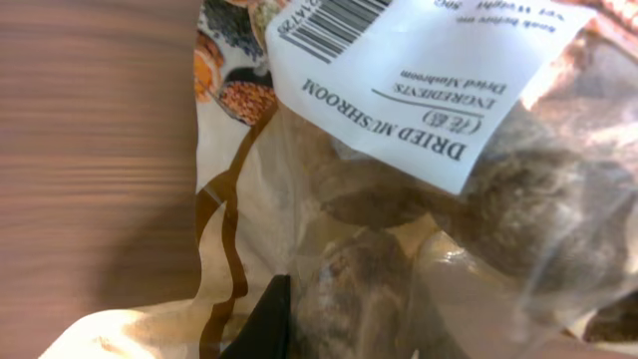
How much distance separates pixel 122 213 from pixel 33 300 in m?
0.05

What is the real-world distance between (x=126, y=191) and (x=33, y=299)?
0.199 ft

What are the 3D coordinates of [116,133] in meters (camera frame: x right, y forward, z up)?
(-0.093, 0.145, 0.021)

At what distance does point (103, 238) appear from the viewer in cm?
14.3

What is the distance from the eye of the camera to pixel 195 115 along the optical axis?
0.15 meters

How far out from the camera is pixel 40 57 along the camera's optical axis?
144 millimetres

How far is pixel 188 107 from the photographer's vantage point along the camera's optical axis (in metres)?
0.15

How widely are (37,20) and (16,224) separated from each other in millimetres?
92

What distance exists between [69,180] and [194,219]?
0.193ft

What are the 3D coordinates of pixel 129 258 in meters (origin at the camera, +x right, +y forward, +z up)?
(-0.086, 0.143, -0.035)

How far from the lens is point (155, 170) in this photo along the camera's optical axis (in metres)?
0.14

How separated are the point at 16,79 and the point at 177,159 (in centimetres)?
7.9

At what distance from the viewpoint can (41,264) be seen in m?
0.14

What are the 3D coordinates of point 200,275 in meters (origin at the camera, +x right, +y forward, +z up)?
(-0.054, 0.144, -0.043)

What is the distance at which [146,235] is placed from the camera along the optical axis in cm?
14.4

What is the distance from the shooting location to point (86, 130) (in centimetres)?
14.4

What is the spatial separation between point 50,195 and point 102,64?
63 millimetres

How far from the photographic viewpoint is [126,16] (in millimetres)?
147
